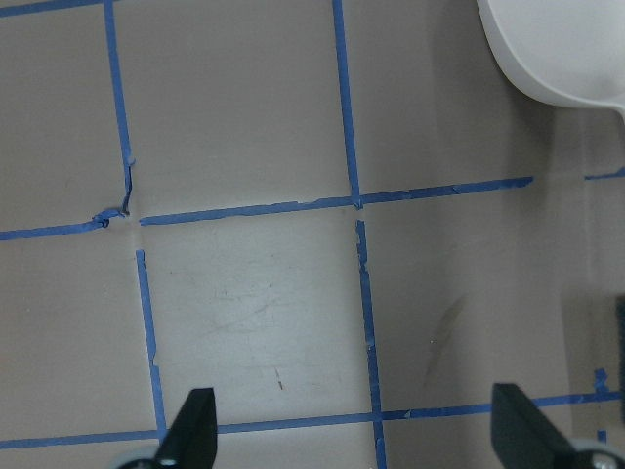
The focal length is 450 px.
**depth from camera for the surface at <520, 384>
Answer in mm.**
487

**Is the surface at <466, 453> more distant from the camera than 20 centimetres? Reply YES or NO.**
YES.

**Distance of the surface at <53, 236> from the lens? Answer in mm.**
494

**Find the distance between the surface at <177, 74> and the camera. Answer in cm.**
47.7

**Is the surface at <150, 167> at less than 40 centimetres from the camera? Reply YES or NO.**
NO.

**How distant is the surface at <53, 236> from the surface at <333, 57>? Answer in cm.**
35.8

